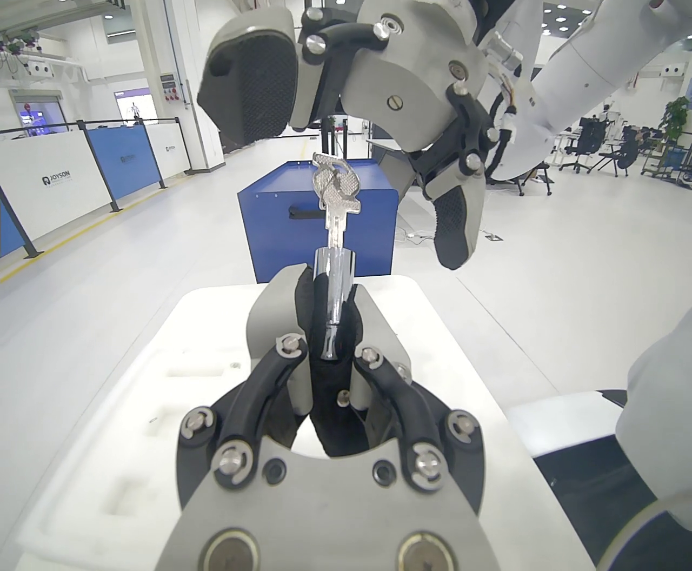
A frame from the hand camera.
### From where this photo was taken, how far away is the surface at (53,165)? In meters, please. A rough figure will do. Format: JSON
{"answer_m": 2.7}

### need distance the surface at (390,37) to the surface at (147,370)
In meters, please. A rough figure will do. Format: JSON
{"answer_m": 0.5}

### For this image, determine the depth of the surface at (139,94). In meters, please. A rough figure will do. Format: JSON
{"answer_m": 4.4}

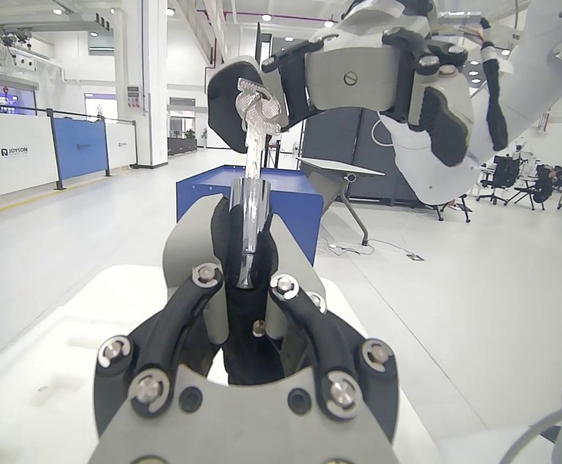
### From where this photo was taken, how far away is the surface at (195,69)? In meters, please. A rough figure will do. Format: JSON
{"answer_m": 6.5}

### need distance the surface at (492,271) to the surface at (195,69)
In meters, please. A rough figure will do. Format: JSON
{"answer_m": 7.5}

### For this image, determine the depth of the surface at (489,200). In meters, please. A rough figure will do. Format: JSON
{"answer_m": 6.0}

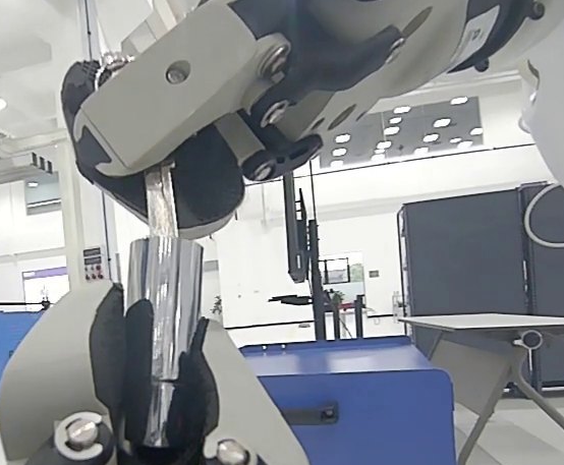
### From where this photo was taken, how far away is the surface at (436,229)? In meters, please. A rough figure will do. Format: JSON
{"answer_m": 4.5}

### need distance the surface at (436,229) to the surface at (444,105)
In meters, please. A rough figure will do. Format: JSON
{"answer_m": 2.3}

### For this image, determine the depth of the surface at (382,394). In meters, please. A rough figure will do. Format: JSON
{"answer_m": 0.6}

